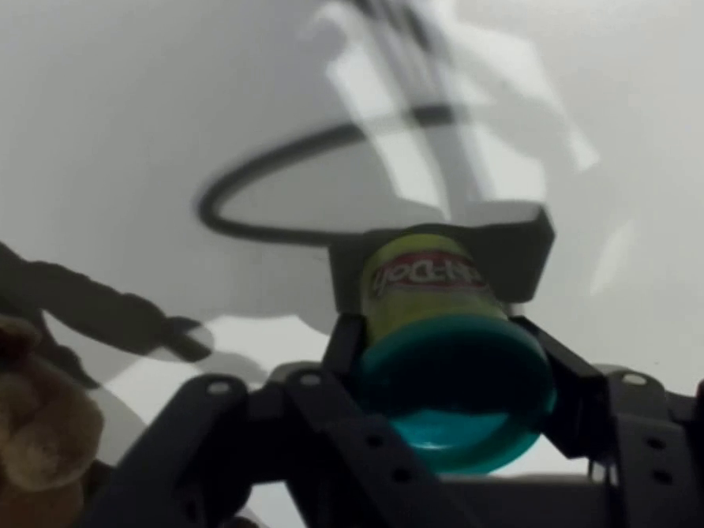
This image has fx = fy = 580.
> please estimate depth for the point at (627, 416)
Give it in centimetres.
10.8
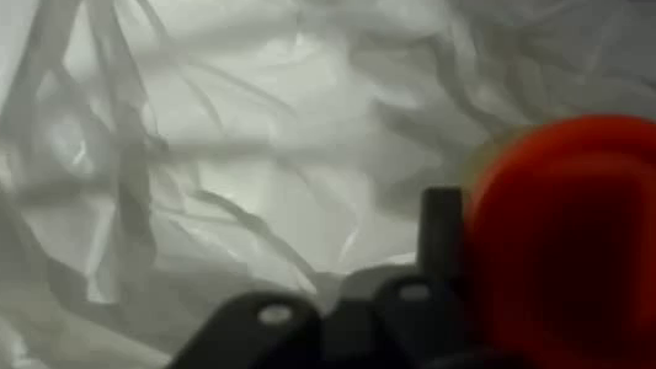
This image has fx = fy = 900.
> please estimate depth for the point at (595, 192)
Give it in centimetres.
14.7
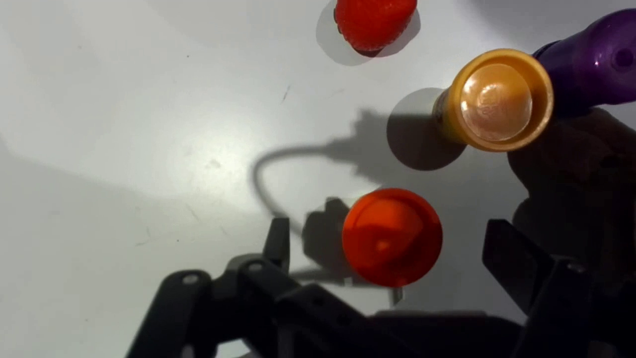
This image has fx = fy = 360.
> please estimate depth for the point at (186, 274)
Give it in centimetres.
10.7
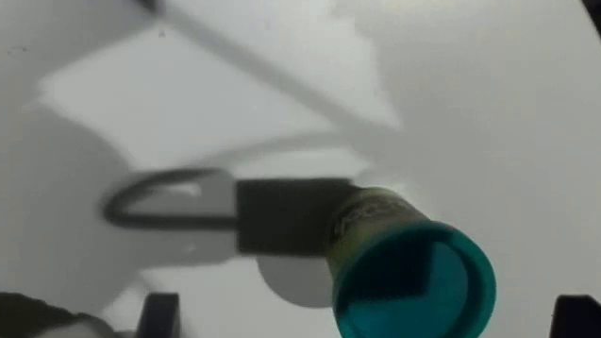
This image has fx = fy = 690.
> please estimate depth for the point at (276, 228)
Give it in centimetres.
26.2
